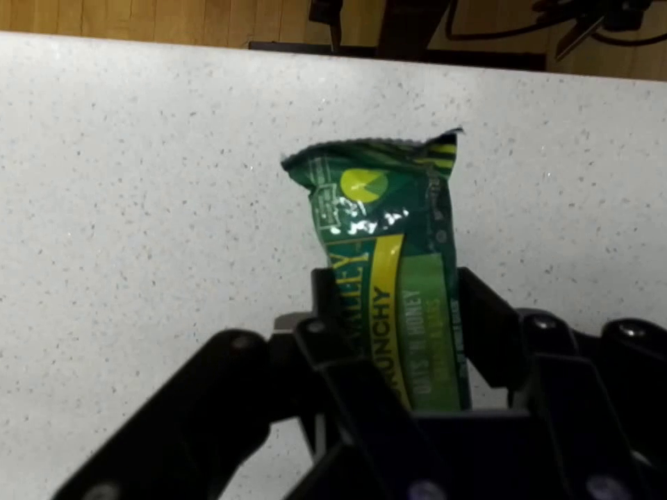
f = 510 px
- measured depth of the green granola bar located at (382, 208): 153 millimeters
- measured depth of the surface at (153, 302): 319 millimeters
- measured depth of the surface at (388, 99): 300 millimeters
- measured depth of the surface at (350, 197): 154 millimeters
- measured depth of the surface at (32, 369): 327 millimeters
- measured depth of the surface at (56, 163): 311 millimeters
